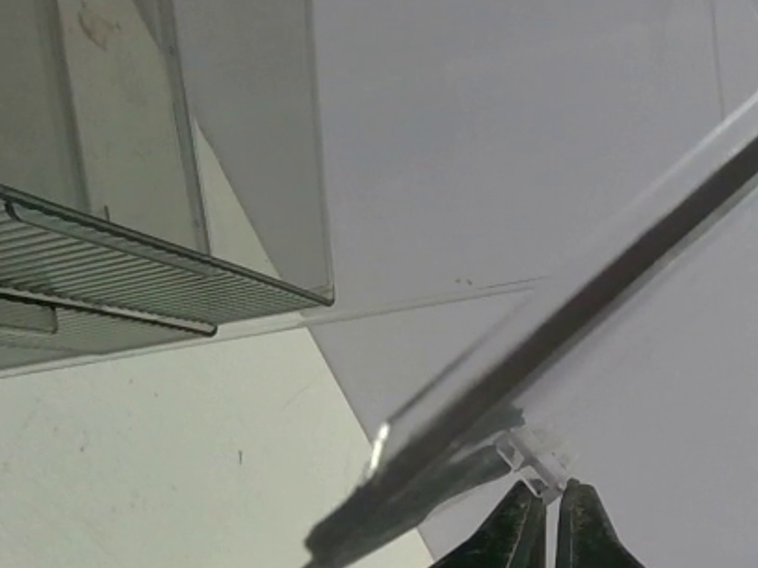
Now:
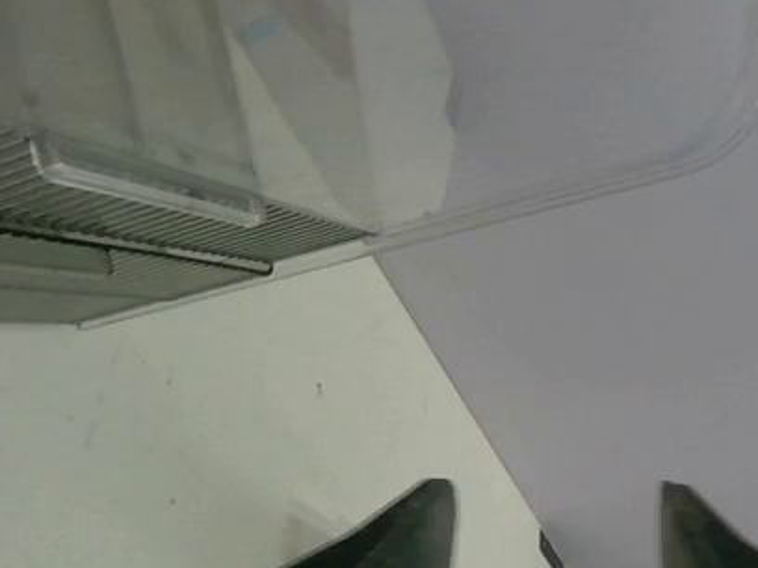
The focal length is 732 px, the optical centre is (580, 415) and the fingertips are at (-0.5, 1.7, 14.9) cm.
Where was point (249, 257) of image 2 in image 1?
[194, 318]
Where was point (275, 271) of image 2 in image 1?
[218, 333]
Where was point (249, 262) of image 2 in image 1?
[194, 324]
